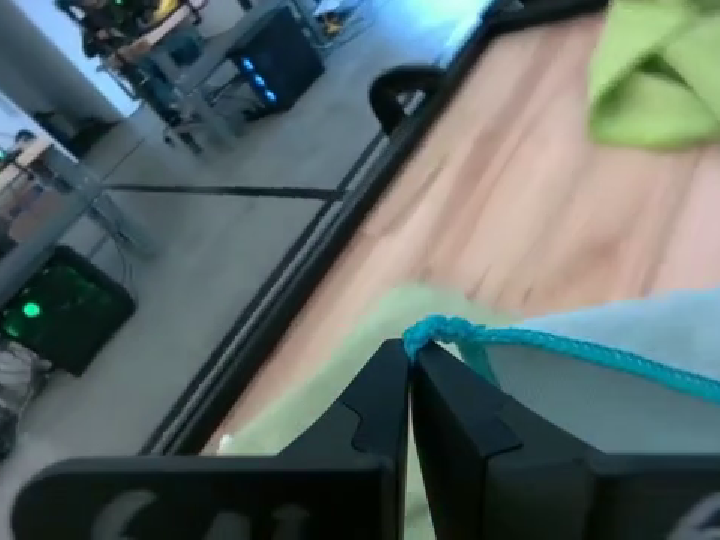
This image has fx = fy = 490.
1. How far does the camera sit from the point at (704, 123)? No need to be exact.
1 ft
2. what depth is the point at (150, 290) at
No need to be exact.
9 ft
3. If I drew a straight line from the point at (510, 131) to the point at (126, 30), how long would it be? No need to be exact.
10 ft
